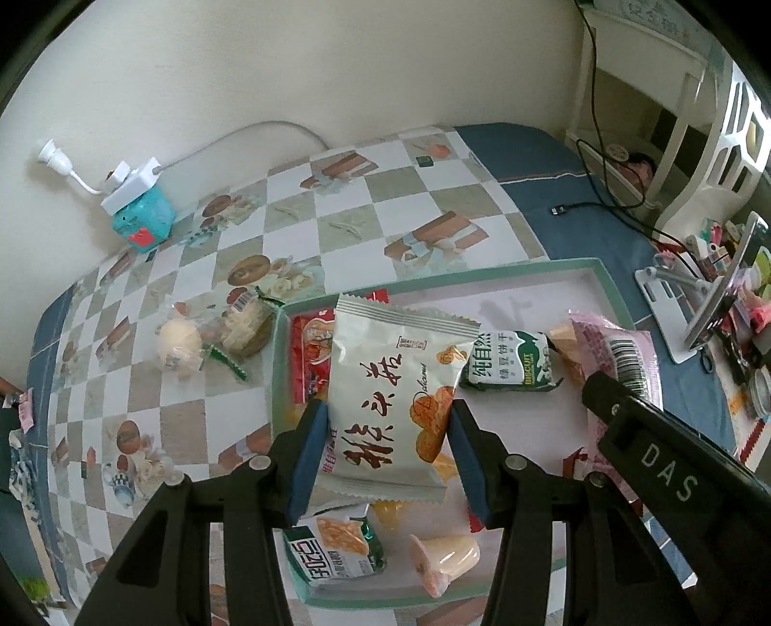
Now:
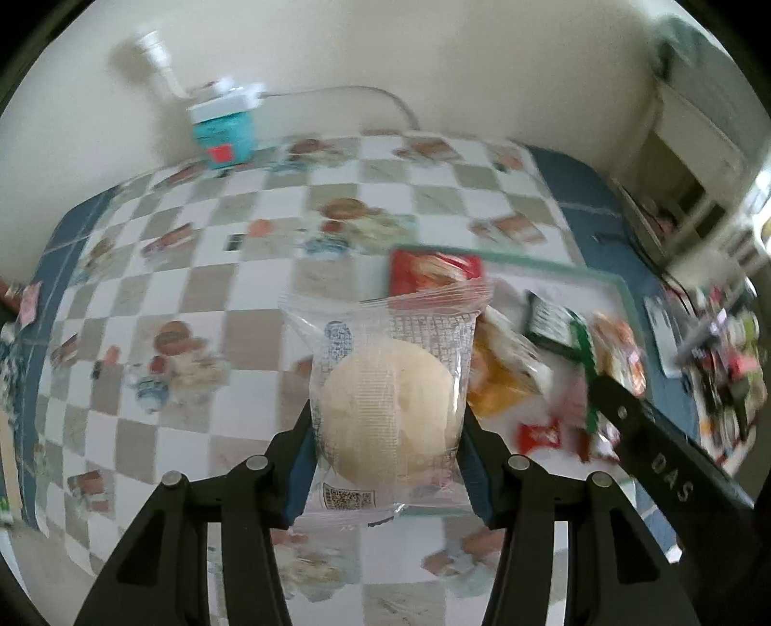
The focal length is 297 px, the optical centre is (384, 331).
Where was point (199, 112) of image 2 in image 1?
[109, 205]
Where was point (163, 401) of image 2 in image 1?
[132, 496]
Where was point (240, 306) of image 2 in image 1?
[171, 401]
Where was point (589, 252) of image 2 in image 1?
[550, 233]
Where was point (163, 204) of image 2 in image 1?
[108, 299]
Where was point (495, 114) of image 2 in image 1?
[408, 103]
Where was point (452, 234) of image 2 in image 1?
[364, 266]
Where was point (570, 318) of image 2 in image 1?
[522, 344]
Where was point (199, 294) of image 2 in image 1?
[140, 392]
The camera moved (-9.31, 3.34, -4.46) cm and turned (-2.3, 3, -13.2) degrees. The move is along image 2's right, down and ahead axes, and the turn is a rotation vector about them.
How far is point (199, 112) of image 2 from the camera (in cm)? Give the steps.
Same point in image 1: (109, 205)
Lens distortion: too large to triangulate
Estimated depth ≈ 27.6 cm
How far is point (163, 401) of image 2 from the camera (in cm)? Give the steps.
Same point in image 1: (132, 496)
Lens distortion: too large to triangulate
Estimated depth ≈ 22.5 cm
